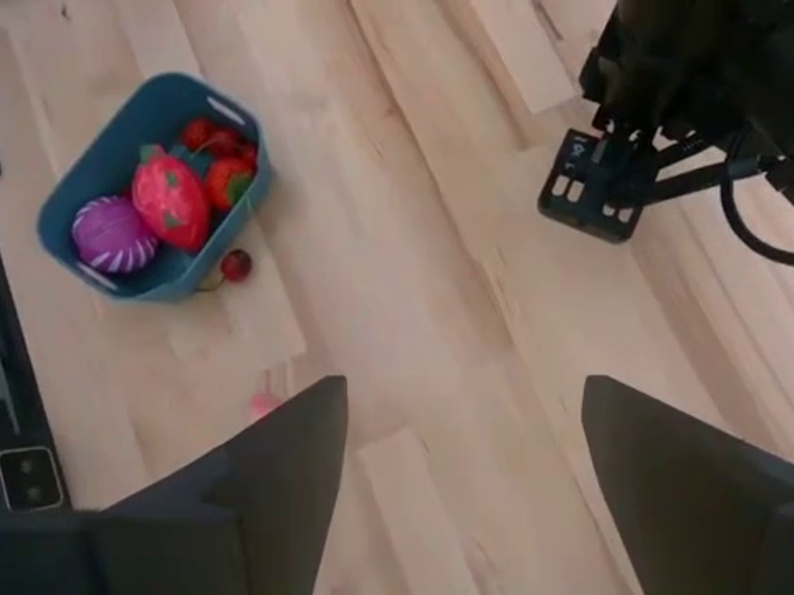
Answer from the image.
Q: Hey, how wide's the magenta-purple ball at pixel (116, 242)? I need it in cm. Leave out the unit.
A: 4.8
